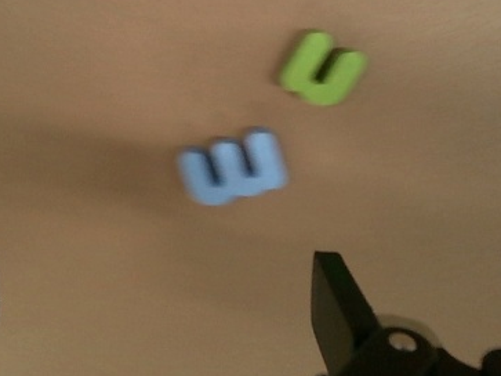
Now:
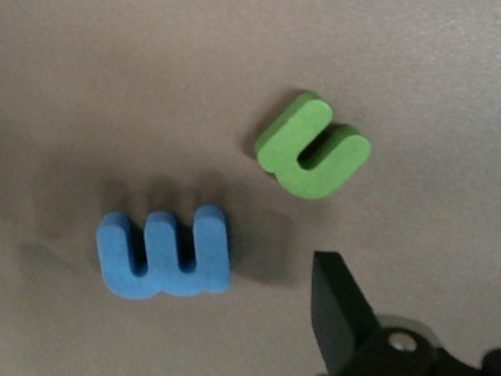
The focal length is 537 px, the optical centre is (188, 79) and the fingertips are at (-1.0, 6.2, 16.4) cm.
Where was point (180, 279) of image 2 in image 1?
[250, 183]
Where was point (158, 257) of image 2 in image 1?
[228, 171]
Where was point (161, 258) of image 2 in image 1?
[231, 170]
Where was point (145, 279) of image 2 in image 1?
[223, 188]
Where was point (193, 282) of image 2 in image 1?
[261, 183]
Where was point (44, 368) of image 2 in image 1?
[160, 271]
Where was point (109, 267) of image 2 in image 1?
[192, 186]
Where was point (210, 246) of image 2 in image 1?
[266, 154]
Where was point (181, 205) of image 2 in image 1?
[235, 129]
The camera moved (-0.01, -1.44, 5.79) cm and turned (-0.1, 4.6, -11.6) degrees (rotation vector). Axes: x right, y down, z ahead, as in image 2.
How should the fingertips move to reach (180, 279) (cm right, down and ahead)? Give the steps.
Same point in image 1: (250, 183)
Lens distortion: small
With the camera's turn undone = (250, 183) rotated by (0.1, -4.6, 11.6) degrees = (185, 188)
Disparity in y = 188 − 279 = -91 px
Pixels from centre = 188 − 79 = 109 px
Depth = (focal length × move down − pixels from centre × move ahead) / disparity = (537 × (-1.44) − 109 × 5.79) / (-91) = (-773.28 − 631.11) / (-91) = -1404.39 / (-91) = 15.4 cm
Right of the camera = (x − centre x) × depth / focal length = (180 − 188) × 15.4 / 537 = -0.2 cm
Down from the camera = (y − centre y) × depth / focal length = (279 − 79) × 15.4 / 537 = 5.7 cm
From the fingertips = (right, down, depth) − fingertips = (-0.2, 5.7, 15.4) − (-1.0, 6.2, 16.4) = (0.8, -0.5, -1.0) cm
Between the fingers? yes
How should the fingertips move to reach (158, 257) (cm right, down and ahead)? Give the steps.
Same point in image 1: (228, 171)
Lens distortion: small
With the camera's turn undone = (228, 171) rotated by (0.1, -4.6, 11.6) degrees = (166, 172)
Disparity in y = 172 − 257 = -85 px
Pixels from centre = 172 − 79 = 93 px
Depth = (focal length × move down − pixels from centre × move ahead) / disparity = (537 × (-1.44) − 93 × 5.79) / (-85) = (-773.28 − 538.47) / (-85) = -1311.75 / (-85) = 15.4 cm
Right of the camera = (x − centre x) × depth / focal length = (158 − 188) × 15.4 / 537 = -0.9 cm
Down from the camera = (y − centre y) × depth / focal length = (257 − 79) × 15.4 / 537 = 5.1 cm
From the fingertips = (right, down, depth) − fingertips = (-0.9, 5.1, 15.4) − (-1.0, 6.2, 16.4) = (0.1, -1.1, -1.0) cm
Between the fingers? maybe
